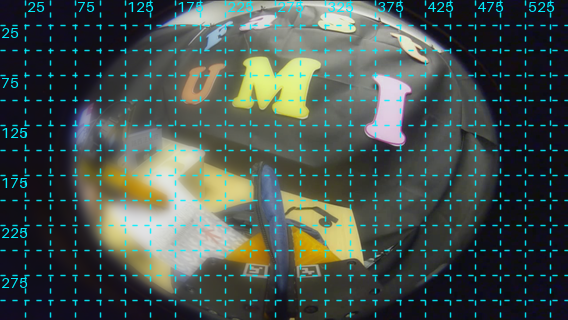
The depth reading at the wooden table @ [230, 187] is 23.3 in.
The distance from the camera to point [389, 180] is 17.8 in.
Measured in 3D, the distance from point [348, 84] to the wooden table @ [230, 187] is 25.5 in.
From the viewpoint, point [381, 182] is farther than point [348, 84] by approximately 3.4 in.
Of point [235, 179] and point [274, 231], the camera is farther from point [235, 179].
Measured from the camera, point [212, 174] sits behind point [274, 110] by 5.3 in.
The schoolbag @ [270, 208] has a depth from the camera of 4.9 in.
